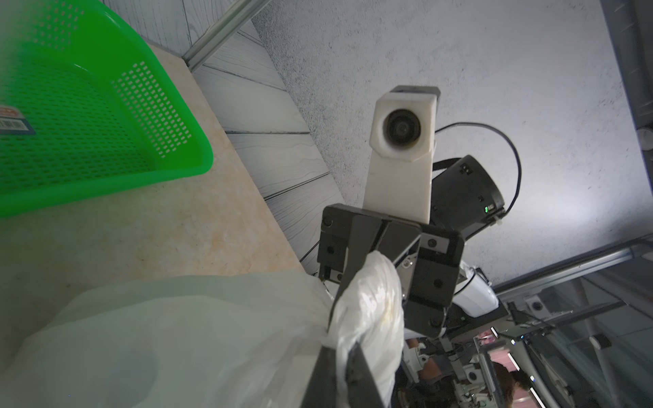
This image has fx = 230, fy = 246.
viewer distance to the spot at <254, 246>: 0.560 metres.
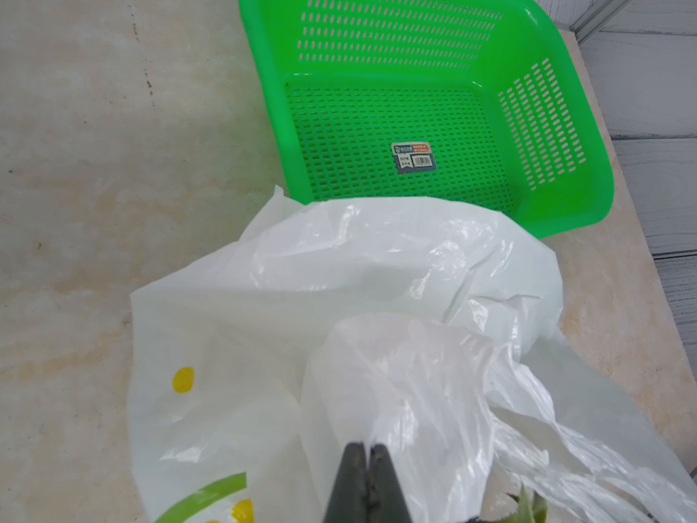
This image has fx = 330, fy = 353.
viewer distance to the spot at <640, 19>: 0.547 metres.
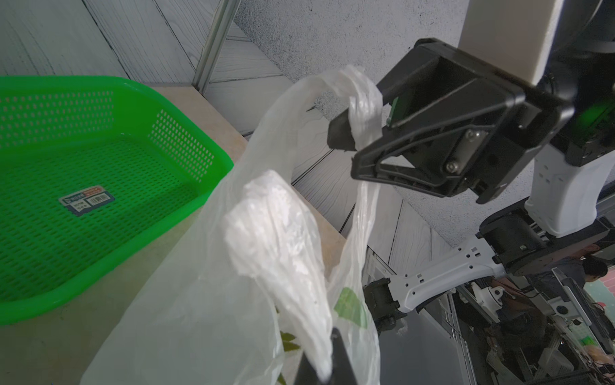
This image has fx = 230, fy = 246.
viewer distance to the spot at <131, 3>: 0.504 metres.
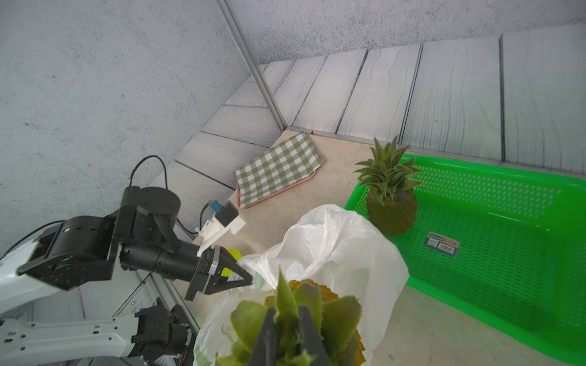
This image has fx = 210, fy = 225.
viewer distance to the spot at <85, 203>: 0.553 metres.
